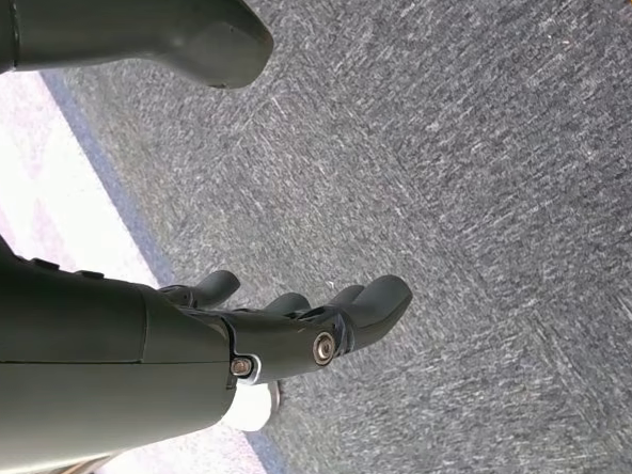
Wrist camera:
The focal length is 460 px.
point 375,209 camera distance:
70 centimetres
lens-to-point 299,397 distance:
95 centimetres
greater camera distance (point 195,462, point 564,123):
point 195,462
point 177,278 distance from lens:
110 centimetres
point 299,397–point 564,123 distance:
70 centimetres
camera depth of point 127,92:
99 centimetres
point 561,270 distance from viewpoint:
57 centimetres
